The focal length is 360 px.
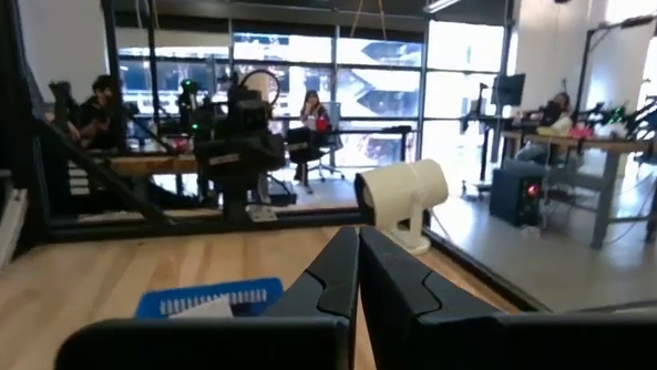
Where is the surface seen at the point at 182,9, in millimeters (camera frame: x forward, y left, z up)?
(3712, 1513, 1819)

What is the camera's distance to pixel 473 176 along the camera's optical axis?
412.9cm

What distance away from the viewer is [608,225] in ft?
9.12

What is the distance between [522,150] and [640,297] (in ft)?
5.99

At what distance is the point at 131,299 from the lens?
48.9 cm

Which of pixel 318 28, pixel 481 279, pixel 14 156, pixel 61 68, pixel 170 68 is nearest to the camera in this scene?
pixel 481 279

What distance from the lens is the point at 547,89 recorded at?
381.7 cm

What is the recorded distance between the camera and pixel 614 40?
346.6 centimetres

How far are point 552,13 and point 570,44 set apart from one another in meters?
0.40

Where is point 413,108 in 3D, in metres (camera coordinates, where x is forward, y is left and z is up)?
(4.381, -1.039, 0.938)

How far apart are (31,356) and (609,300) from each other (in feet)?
8.53

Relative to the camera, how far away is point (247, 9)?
385.9 centimetres

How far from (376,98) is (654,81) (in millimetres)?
2645

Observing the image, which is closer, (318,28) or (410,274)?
(410,274)

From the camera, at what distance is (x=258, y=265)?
1.964 ft

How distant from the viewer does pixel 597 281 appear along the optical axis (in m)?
2.25

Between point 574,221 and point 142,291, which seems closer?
point 142,291

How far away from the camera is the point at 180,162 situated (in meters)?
1.65

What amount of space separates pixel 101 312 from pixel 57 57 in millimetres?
3462

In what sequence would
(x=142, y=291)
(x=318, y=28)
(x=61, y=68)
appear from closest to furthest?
(x=142, y=291)
(x=61, y=68)
(x=318, y=28)

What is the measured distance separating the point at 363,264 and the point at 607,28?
461.4 cm

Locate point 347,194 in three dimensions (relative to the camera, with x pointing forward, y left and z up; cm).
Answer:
(341.4, -17.9, -8.7)
